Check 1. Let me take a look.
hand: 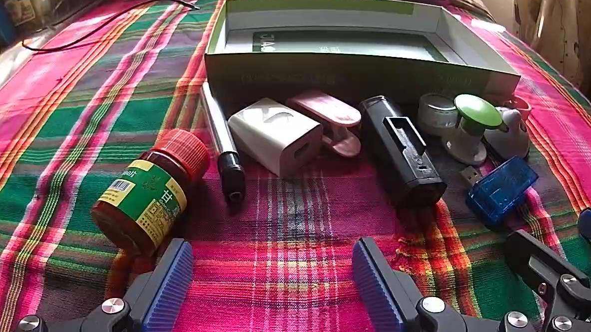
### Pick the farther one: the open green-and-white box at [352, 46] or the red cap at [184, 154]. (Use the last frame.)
The open green-and-white box

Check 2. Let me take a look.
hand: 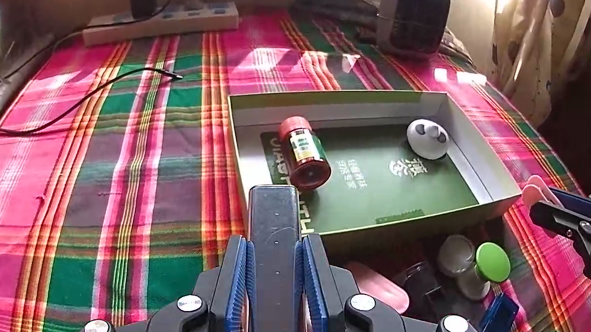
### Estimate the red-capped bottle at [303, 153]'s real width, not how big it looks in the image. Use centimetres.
2.8 cm

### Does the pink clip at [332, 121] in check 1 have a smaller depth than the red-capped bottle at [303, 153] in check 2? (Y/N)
Y

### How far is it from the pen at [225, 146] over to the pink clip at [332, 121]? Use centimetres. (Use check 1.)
5.4 cm

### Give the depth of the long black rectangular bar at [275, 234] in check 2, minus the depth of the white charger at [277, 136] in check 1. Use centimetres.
-2.3 cm

